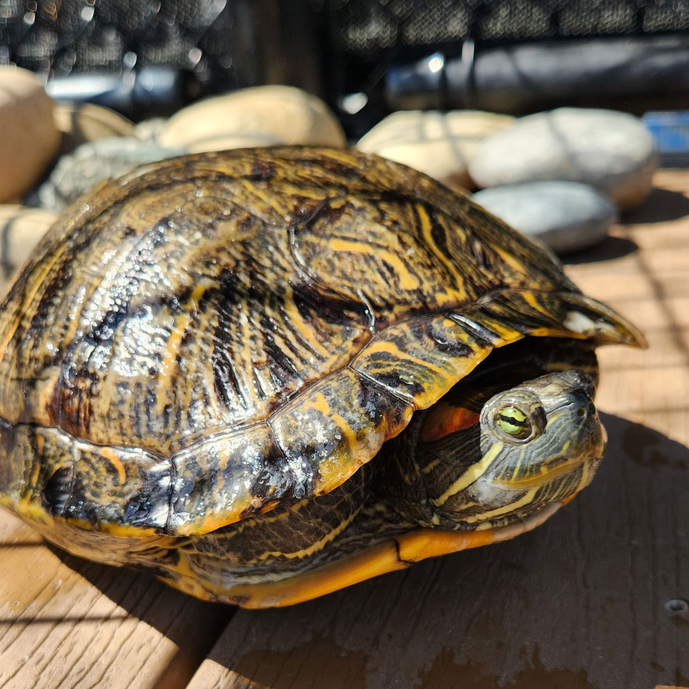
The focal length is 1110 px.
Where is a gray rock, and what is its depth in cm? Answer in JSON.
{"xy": [572, 153], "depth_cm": 51.9}
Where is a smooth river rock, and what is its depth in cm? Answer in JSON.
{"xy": [254, 121], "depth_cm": 57.7}
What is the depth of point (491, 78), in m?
0.627
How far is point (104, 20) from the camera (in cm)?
73.4
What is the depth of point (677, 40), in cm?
59.8
